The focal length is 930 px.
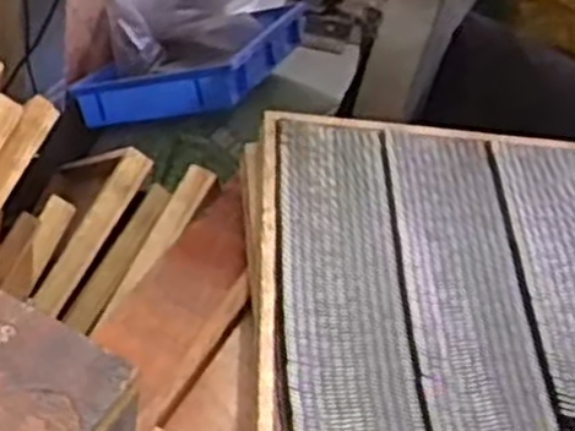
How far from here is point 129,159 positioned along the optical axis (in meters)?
0.900

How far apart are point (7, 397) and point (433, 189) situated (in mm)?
478

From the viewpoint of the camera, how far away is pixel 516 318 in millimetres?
732

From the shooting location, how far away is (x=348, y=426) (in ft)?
2.083

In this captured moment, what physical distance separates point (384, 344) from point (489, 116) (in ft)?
1.406

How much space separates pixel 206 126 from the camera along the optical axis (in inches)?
53.51

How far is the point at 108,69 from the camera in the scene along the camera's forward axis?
1387 mm

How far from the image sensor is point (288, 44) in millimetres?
1500

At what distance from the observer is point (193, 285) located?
0.823 metres

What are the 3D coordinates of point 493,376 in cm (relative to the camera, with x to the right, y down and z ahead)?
(13.9, 11.5, 68.9)

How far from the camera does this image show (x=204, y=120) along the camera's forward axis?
4.461 ft

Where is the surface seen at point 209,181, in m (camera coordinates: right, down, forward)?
(-0.076, -0.031, 0.890)

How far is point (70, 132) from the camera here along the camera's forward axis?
1330mm

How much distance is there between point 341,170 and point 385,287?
13.4cm

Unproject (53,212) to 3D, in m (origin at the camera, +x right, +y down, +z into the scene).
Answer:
(-0.238, -0.005, 0.929)

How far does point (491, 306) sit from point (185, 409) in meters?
0.238

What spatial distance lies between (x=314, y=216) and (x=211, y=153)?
571 millimetres

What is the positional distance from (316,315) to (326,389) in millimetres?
67
